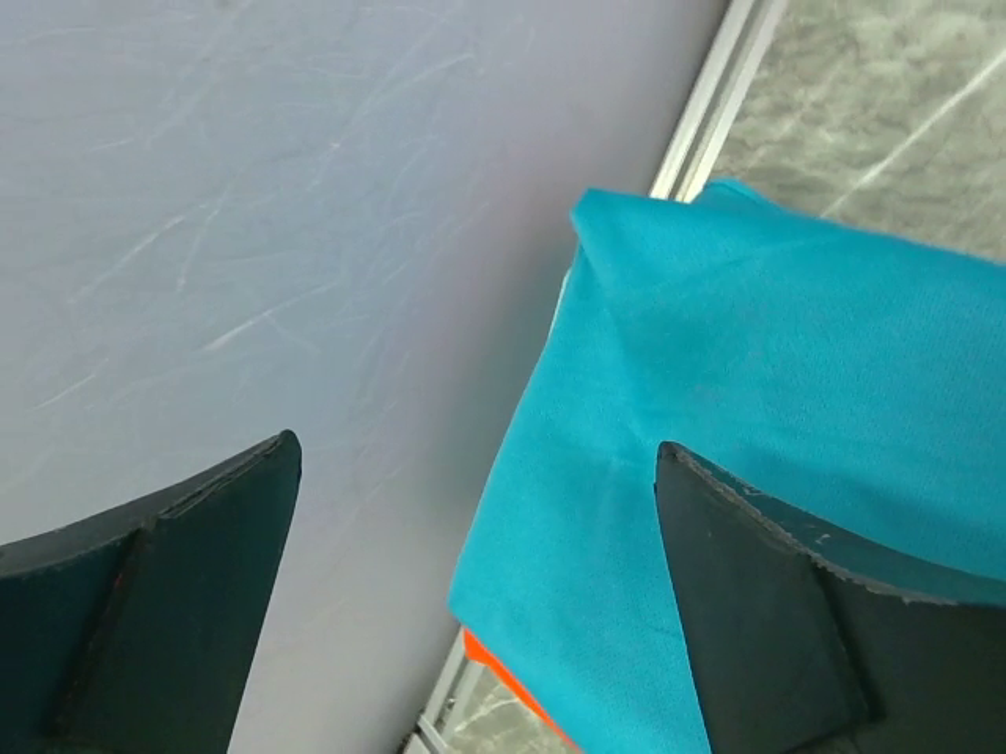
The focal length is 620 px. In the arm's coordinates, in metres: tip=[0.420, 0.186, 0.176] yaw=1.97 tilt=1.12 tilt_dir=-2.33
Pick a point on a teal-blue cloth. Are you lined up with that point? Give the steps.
Teal-blue cloth: at (822, 357)
Going straight down, the gripper lands at: (648, 450)
Error right in the picture ≈ 0.057 m
Error up in the picture ≈ 0.030 m
Picture right, in the arm's axes = (cos(yaw), sin(yaw)) = (cos(1.97), sin(1.97)) = (-0.389, 0.921)
Picture up, in the arm's axes = (-sin(yaw), cos(yaw)) = (-0.921, -0.389)
Move = error right × picture right + error up × picture up = 0.057 × (-0.389, 0.921) + 0.030 × (-0.921, -0.389) = (-0.050, 0.041) m
New position = tip + move = (0.420, 0.186) + (-0.050, 0.041) = (0.370, 0.227) m
Length of the move = √((-0.050)² + 0.041²) = 0.065 m
Lined up (within 0.02 m)? 0.065 ≥ 0.02, so no
